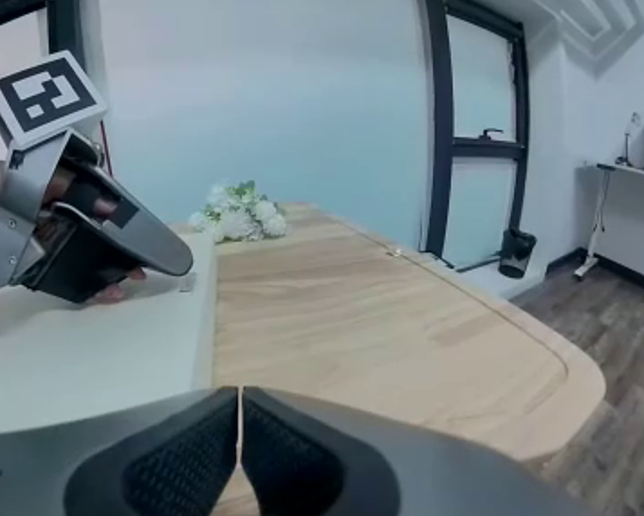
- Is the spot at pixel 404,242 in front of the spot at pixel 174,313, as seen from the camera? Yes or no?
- No
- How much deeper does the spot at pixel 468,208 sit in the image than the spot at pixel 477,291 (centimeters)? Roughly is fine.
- About 138 centimetres further away.
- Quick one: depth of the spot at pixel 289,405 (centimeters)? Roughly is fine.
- Roughly 9 centimetres from the viewpoint.
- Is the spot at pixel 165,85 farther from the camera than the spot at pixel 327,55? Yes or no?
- No
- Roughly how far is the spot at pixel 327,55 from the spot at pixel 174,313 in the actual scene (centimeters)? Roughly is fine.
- I'd say 129 centimetres.
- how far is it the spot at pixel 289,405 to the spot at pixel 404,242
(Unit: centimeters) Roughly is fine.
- About 158 centimetres.
